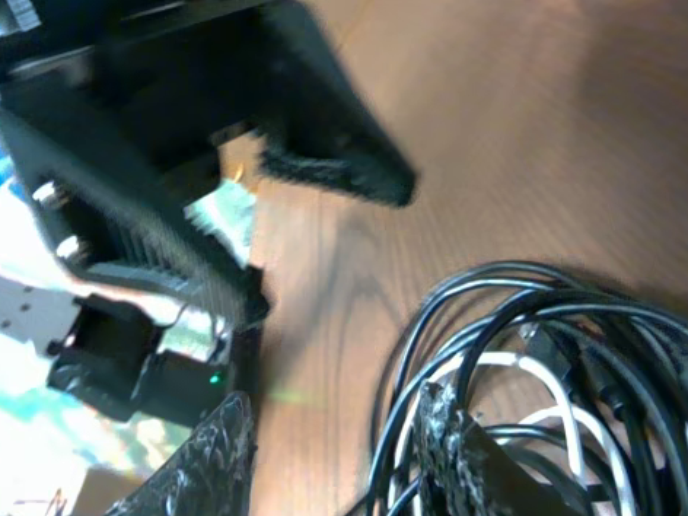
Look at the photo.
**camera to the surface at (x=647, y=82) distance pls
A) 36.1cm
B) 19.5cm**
B

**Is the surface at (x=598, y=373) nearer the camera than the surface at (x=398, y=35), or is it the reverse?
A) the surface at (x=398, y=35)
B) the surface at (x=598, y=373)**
B

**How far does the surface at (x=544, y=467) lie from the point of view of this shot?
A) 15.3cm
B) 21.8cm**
A

